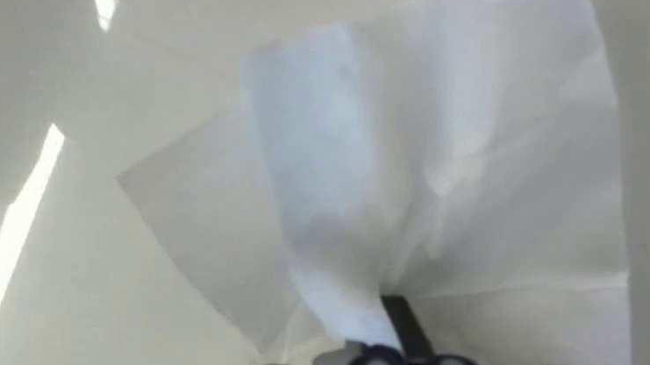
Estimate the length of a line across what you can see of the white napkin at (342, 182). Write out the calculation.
Physical size: about 13.1 cm
Edge pixels: (129, 195), (619, 166)
Apparent size = sqrt((619 - 129)^2 + (195 - 166)^2) = 491 px
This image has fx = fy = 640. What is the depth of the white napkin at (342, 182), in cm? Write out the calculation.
Depth = focal length * physical size / apparent size = 640 * 13.1 / 491 = 17.1 cm
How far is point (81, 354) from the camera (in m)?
0.204
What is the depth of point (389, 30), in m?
0.161
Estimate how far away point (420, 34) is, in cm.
16.0
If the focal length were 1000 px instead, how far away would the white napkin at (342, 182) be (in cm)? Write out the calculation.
Depth = focal length * physical size / apparent size = 1000 * 13.1 / 491 = 26.7 cm
